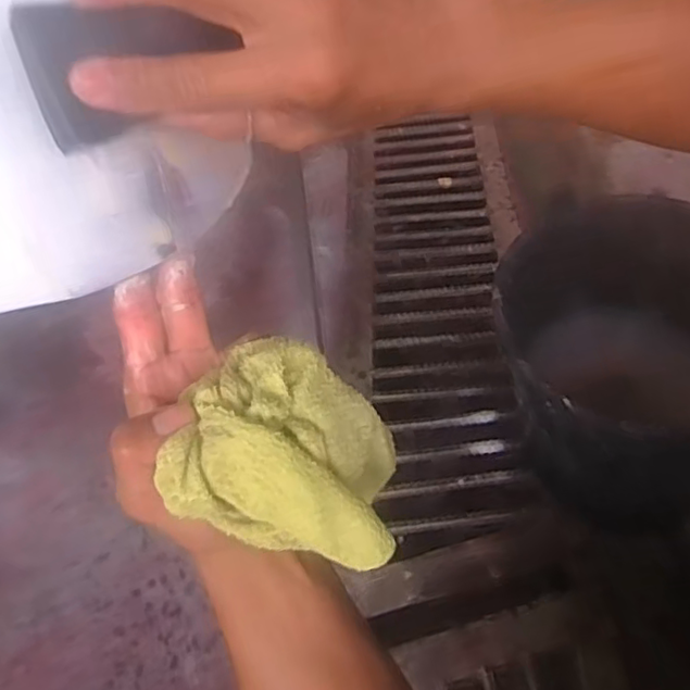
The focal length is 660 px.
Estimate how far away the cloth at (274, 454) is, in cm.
30.9
